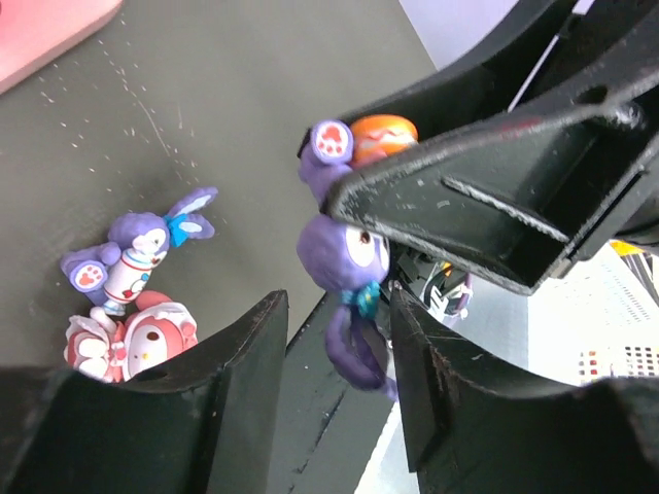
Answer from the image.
What lateral offset do the fingertips have to make up to be aligned with the purple bunny at (110, 272)?
Left: 11 centimeters.
what's the forward distance to the purple bunny at (110, 272) from the fingertips along the gripper's pointing direction
3 centimeters.
